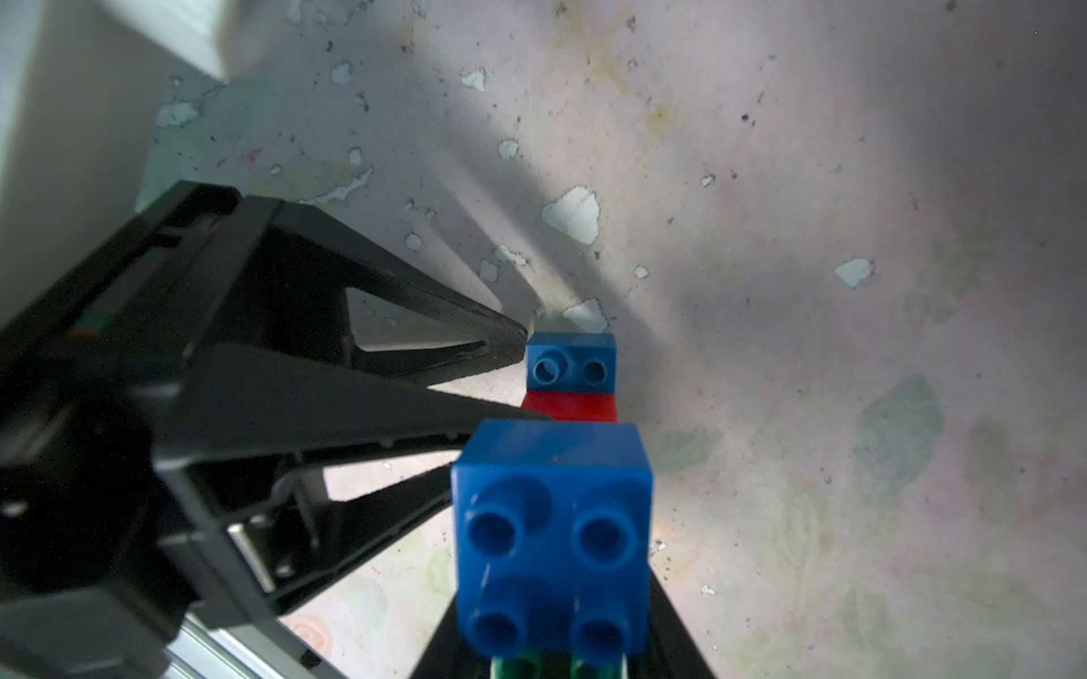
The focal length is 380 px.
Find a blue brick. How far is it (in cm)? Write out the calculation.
Location: (571, 359)
Edges: (527, 361), (615, 364)
Size in pixels = √((615 − 527)² + (364 − 361)²) = 88 px
Real size ≈ 2.9 cm
Depth = focal length × real size ÷ size in pixels = 380 × 2.9 ÷ 88 = 12.5 cm
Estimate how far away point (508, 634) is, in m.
0.065
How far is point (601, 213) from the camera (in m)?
0.140
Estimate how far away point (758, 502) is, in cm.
16.1
